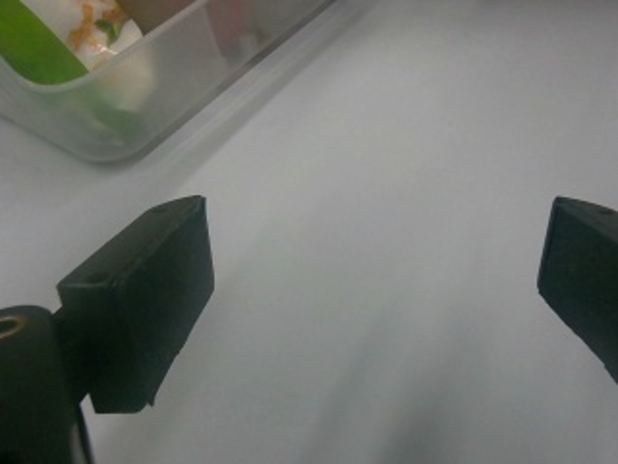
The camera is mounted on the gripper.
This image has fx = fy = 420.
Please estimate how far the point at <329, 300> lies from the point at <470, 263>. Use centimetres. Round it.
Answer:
6 cm
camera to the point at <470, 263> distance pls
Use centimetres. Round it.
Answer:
16 cm
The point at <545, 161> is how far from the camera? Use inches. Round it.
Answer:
7 in
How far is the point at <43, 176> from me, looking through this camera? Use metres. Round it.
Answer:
0.22 m
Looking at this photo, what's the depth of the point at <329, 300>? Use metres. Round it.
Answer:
0.16 m
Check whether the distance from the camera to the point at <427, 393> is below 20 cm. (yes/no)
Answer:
yes
